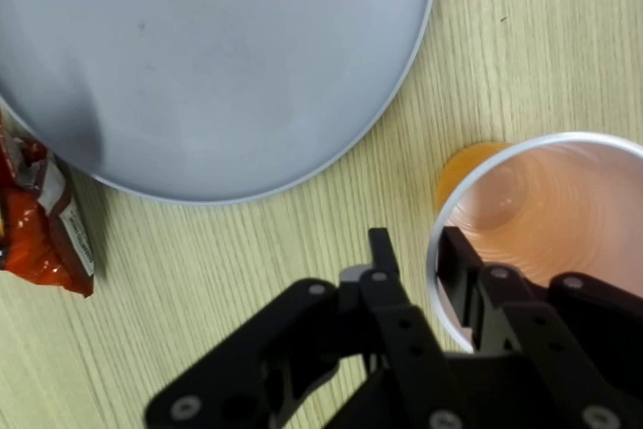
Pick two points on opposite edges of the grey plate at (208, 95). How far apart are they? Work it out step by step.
True span: about 22.2 cm
Opposite edges: (1, 102), (389, 102)
Apparent span = 389 - 1 = 388 px
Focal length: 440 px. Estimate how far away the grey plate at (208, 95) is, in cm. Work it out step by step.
Distance = focal length * true span / apparent span = 440 * 22.2 / 388 = 25.2 cm
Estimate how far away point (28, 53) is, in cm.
25.6
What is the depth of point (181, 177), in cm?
26.9
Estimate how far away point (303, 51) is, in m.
0.249
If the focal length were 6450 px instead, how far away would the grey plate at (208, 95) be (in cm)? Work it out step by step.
Distance = focal length * true span / apparent span = 6450 * 22.2 / 388 = 369.0 cm
